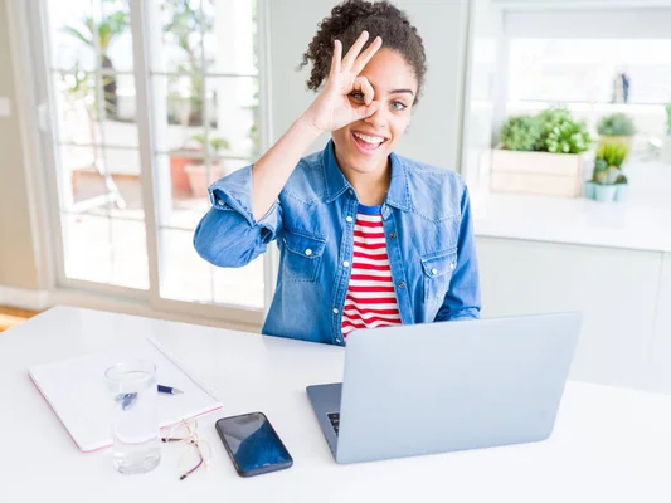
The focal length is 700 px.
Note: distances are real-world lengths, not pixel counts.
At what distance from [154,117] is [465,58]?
151cm

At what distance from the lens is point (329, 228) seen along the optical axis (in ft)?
4.85

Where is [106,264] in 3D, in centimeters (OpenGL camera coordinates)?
(-124, -7, -376)

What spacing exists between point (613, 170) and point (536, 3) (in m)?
0.70

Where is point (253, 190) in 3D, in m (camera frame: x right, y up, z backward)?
(-0.16, 0.12, -1.32)

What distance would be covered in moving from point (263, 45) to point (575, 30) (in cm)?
123

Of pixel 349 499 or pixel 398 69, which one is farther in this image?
pixel 398 69

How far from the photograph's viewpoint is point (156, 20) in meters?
3.16

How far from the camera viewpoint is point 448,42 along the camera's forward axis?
241 cm

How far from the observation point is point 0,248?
365 cm

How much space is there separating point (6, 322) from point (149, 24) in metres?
1.65

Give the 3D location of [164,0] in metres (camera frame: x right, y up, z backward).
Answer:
(-0.78, 1.14, -3.16)

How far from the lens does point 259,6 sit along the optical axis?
2.61 m

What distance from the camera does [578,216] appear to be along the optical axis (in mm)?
2421

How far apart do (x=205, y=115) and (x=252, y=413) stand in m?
2.30

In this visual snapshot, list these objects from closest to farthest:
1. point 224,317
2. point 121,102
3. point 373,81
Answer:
point 373,81, point 224,317, point 121,102

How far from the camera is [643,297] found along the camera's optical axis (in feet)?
7.41

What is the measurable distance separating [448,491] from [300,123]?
2.30ft

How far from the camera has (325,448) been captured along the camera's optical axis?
41.6 inches

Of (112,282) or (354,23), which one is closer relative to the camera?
(354,23)

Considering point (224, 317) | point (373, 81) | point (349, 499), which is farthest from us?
point (224, 317)

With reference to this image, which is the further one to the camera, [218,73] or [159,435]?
[218,73]

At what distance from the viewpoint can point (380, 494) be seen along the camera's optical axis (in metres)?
0.95
